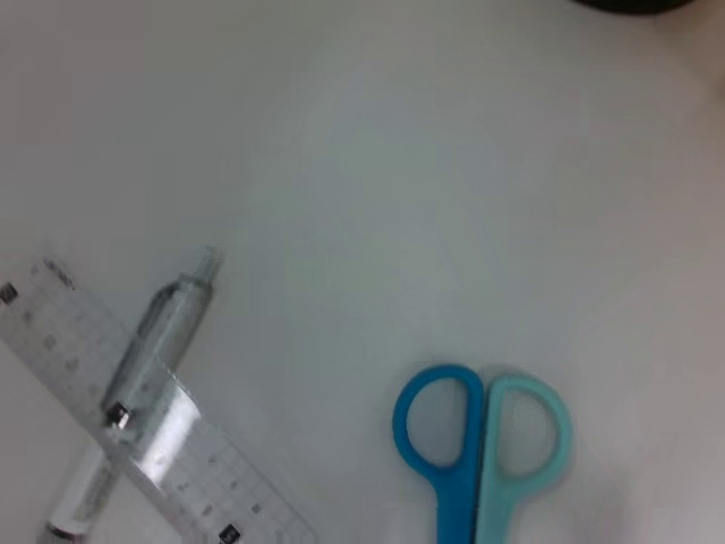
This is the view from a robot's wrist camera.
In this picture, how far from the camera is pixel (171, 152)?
About 9.1 in.
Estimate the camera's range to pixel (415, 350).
Somewhere near 8.4 in.
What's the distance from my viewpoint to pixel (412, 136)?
The camera is 9.0 in from pixel (412, 136).
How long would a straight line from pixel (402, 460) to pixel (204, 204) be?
The distance is about 4.1 in.
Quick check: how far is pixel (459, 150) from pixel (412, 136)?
Estimated: 0.6 in.
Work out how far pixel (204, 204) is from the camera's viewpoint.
8.9 in, roughly.
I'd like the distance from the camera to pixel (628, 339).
8.3 in.
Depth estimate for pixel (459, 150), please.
Close to 8.9 in.
